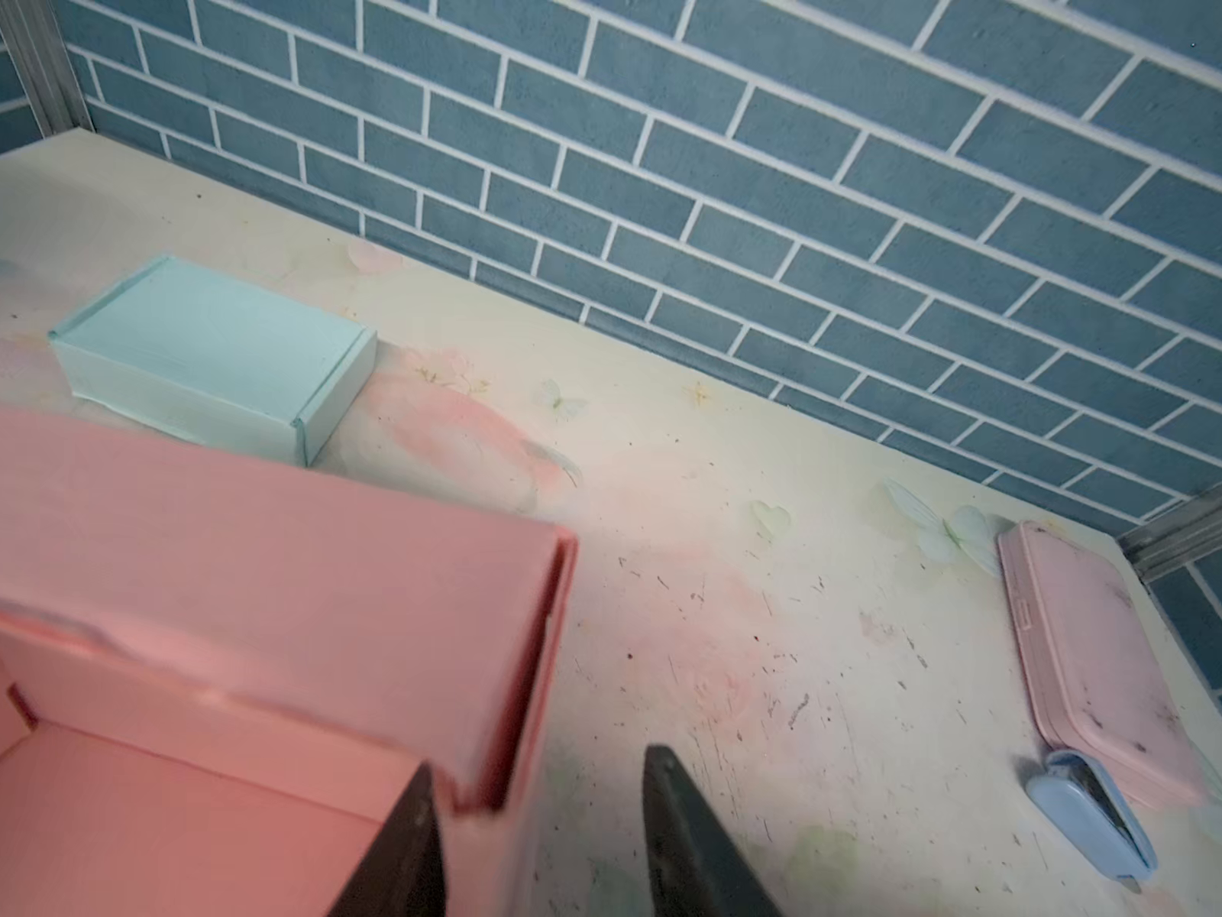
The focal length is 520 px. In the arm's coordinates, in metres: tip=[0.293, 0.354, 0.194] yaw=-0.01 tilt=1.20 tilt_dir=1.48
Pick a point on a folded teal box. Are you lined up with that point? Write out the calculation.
Folded teal box: pixel (208, 348)
Where the gripper would land if it went straight down: (451, 888)
Offset right in the image ≈ -0.184 m
Offset up in the image ≈ 0.249 m
Image right, in the arm's axes = (cos(yaw), sin(yaw)) = (cos(-0.01), sin(-0.01)) = (1.000, -0.010)
Image up, in the arm's axes = (-sin(yaw), cos(yaw)) = (0.010, 1.000)
Move = offset right × image right + offset up × image up = -0.184 × (1.000, -0.010) + 0.249 × (0.010, 1.000) = (-0.182, 0.251) m
Goal = tip + move = (0.293, 0.354) + (-0.182, 0.251) = (0.111, 0.605) m
Distance to move = √((-0.182)² + 0.251²) = 0.310 m
Lined up (within 0.02 m)? 0.310 ≥ 0.02, so no
